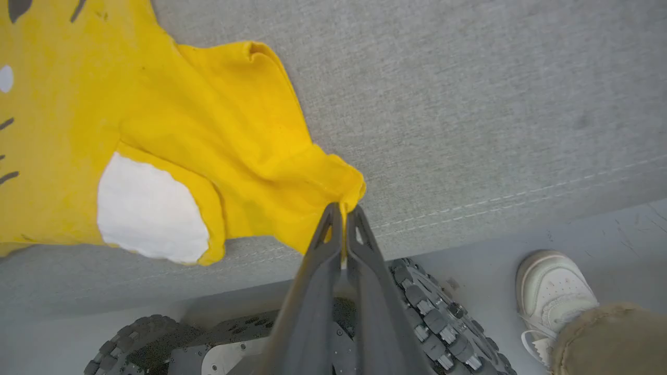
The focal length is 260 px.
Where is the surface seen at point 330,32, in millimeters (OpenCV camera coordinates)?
(-1, -69, 115)

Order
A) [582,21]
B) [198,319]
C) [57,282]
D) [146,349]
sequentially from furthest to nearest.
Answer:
1. [198,319]
2. [146,349]
3. [57,282]
4. [582,21]

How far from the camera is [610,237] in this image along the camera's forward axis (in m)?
0.361

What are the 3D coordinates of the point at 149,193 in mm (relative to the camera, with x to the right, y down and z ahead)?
(-92, 4, 128)

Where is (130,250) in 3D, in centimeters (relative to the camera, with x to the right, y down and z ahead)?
(-11.5, 3.6, 14.2)

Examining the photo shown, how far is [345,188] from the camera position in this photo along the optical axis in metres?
0.116

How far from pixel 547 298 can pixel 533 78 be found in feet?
1.239

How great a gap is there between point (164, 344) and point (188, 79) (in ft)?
1.604

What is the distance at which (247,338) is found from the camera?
1.216 feet

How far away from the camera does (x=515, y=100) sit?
11.2 cm

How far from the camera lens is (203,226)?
0.129m

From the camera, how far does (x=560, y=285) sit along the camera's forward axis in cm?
34.5

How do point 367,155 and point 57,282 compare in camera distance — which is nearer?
point 367,155

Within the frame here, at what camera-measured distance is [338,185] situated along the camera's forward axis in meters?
0.116

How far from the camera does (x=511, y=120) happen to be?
0.115 meters

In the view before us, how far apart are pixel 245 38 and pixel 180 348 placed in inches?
18.99

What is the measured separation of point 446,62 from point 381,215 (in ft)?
0.257

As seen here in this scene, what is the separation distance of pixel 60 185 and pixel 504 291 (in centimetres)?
52.0

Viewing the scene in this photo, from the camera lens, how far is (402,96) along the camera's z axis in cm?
11.6

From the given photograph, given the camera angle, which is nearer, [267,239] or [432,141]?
[432,141]

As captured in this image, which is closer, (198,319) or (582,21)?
(582,21)

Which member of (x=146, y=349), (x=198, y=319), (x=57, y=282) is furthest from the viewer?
(x=198, y=319)

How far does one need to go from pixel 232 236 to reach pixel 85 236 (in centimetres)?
8.3
